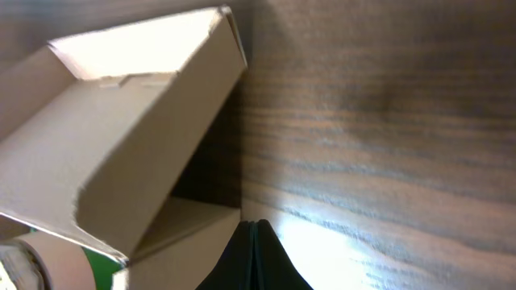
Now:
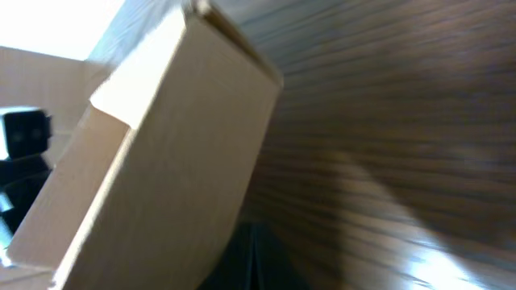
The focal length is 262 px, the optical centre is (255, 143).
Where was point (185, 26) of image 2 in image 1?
moved
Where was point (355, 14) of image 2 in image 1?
out of view
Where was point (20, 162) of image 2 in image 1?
out of view
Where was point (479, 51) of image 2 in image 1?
[318, 13]
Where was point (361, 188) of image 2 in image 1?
[256, 93]
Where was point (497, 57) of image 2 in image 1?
[324, 18]
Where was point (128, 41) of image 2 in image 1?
out of view
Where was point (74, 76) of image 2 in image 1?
out of view
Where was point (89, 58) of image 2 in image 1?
out of view
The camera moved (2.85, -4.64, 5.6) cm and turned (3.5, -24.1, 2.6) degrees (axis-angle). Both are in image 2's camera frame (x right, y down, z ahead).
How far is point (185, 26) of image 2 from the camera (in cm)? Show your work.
Same point in image 1: it moved, so can't triangulate
Depth by eye ≈ 7.1 cm
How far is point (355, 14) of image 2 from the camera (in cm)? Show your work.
Same point in image 1: out of view, so can't triangulate
Depth by eye ≈ 11.7 cm
